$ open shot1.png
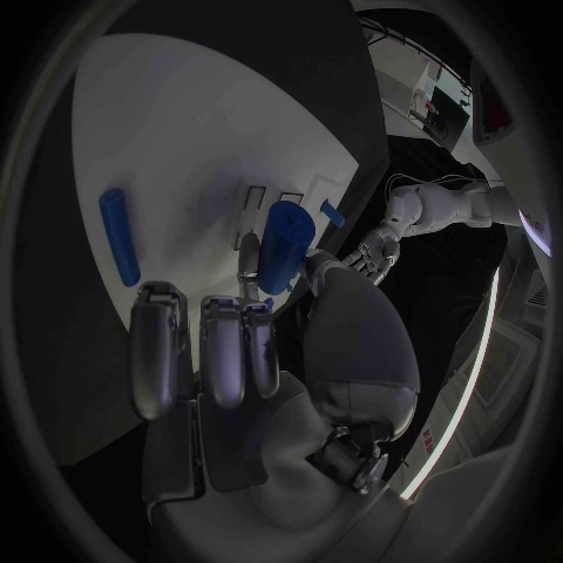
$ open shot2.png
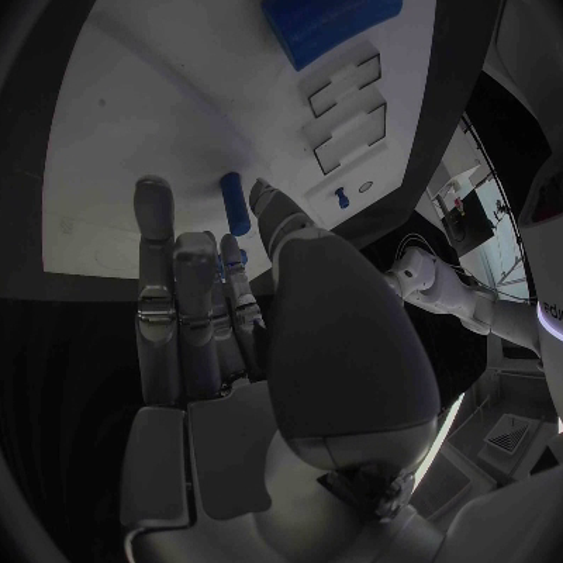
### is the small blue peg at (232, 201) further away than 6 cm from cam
yes

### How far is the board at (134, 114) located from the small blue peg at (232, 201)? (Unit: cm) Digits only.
7.8

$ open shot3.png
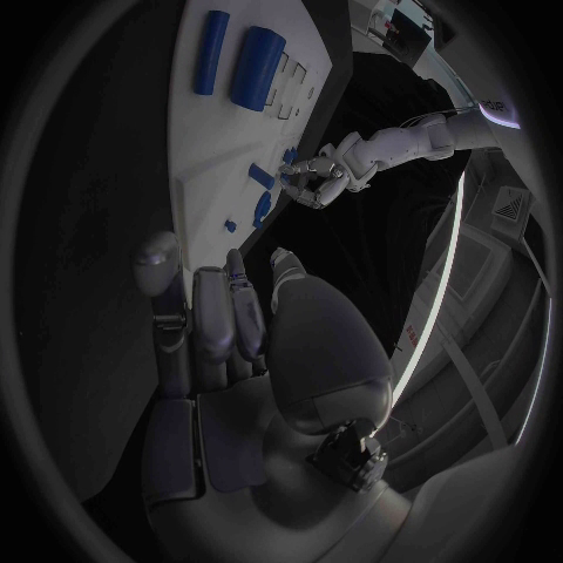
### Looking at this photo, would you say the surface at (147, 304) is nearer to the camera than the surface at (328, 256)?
yes

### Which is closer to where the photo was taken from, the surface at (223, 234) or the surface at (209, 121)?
surface at (209, 121)

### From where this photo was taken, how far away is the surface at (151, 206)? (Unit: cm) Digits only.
9.3

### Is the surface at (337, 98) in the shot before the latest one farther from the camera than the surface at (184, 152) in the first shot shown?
yes

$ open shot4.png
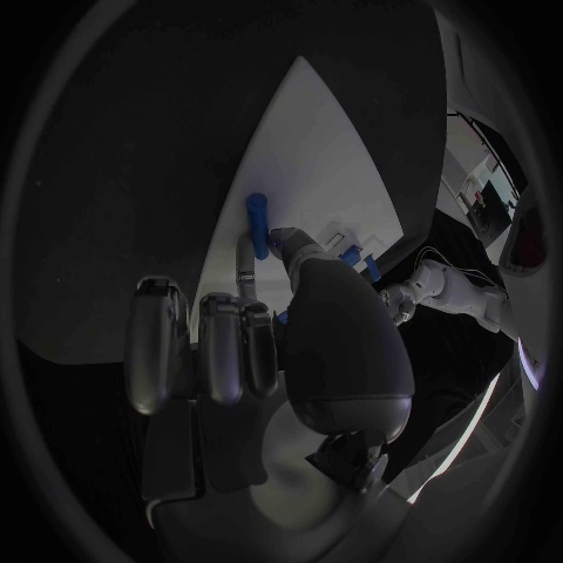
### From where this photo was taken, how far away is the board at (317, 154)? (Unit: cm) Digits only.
9.4

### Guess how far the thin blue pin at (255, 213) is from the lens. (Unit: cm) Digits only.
9.9

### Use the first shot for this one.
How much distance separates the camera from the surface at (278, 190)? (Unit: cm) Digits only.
14.3

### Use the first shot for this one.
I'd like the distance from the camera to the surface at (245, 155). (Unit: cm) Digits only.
10.4

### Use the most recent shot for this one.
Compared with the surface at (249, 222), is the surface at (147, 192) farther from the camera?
no

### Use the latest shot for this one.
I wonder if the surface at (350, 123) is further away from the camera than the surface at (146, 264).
no

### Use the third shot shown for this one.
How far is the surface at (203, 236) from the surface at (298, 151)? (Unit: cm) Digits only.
40.3

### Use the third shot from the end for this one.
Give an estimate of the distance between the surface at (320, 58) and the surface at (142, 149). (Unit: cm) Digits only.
10.9

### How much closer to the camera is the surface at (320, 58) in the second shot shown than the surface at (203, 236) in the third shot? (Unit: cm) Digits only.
9.2

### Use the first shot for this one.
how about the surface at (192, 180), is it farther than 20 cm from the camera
no

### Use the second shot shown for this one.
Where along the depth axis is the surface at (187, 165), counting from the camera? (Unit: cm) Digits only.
10.4

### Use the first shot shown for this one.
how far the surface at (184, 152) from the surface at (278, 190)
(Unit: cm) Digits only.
9.1

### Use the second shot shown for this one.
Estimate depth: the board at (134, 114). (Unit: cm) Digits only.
6.0

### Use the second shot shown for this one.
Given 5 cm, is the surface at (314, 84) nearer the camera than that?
no

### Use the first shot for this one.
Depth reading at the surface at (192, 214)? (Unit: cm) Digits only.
10.2

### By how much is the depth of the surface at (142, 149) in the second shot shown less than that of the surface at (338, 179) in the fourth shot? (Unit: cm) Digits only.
3.8

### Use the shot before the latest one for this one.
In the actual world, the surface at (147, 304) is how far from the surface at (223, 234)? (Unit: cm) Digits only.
13.4

